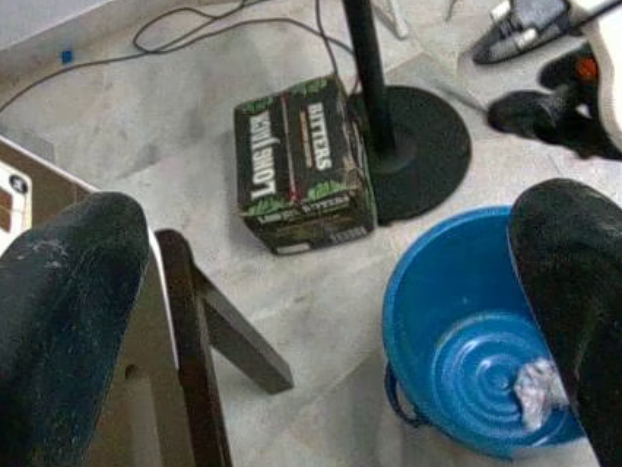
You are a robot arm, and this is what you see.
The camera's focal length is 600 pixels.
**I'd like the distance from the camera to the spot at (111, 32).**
About 1.365 m

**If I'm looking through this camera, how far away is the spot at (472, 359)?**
About 0.860 m

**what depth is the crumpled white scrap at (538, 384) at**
About 0.797 m

